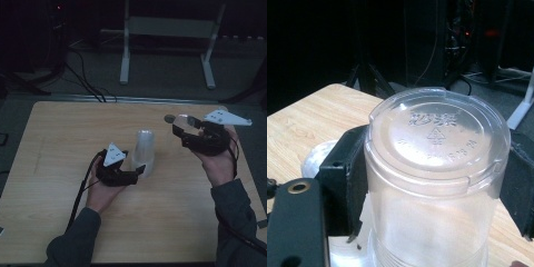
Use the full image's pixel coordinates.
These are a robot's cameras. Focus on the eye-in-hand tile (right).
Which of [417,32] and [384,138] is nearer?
[384,138]

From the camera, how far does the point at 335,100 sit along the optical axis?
618mm

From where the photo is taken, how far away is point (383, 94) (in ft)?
5.505

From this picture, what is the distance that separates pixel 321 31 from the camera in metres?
1.298

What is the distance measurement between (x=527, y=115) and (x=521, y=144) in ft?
5.358

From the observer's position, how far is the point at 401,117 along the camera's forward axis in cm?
9.1

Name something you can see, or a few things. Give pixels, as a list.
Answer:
- single clear cup (437, 184)

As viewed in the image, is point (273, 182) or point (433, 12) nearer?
point (273, 182)

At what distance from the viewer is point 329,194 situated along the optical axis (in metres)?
0.073

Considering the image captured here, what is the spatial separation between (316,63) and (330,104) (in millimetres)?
854

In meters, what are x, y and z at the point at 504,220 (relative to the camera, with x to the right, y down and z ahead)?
(0.145, 0.122, 0.332)

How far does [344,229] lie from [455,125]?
5.1cm

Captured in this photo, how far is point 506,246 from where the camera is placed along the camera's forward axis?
305 mm

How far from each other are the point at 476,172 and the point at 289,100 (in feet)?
4.429

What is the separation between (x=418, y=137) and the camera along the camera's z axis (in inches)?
3.30

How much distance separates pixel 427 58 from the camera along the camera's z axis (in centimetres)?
148.9

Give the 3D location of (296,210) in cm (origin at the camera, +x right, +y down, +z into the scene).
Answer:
(-2.5, 1.8, 5.8)
